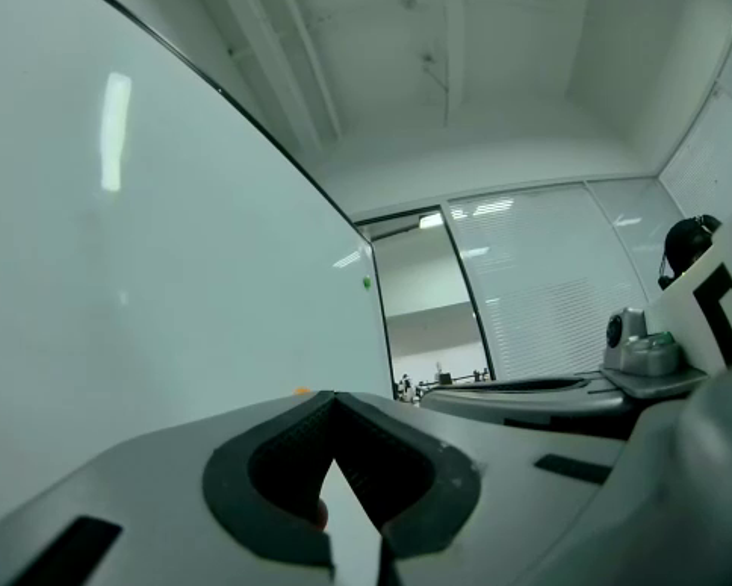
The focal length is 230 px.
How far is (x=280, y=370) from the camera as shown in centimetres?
23.4

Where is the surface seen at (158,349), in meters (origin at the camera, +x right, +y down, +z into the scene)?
(-0.145, 0.043, 0.121)

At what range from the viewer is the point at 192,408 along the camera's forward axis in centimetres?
13.3

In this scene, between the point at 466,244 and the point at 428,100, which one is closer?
the point at 466,244

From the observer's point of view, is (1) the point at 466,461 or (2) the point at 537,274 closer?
(1) the point at 466,461

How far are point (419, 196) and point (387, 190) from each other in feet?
0.776

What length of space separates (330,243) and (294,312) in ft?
0.670

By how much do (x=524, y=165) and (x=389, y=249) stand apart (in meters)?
2.118

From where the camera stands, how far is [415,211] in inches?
60.43

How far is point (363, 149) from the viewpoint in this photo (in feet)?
5.836

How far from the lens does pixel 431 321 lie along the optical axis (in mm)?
3146

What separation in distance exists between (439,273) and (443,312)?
21.34 inches

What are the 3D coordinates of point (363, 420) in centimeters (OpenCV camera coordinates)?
(0.0, 4.9, 8.3)

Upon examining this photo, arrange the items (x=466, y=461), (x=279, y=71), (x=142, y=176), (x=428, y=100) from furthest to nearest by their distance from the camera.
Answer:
(x=428, y=100) > (x=279, y=71) > (x=142, y=176) > (x=466, y=461)

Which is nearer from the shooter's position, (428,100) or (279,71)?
(279,71)

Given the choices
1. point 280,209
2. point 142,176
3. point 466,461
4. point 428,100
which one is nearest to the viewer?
point 466,461

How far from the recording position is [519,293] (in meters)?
1.264

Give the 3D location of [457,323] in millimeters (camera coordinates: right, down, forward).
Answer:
(1240, 411, 3045)

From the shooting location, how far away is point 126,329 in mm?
102

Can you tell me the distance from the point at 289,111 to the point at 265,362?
2.057 meters

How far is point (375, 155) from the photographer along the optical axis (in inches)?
68.21

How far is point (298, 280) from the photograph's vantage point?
12.21 inches

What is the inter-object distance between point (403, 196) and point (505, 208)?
724mm
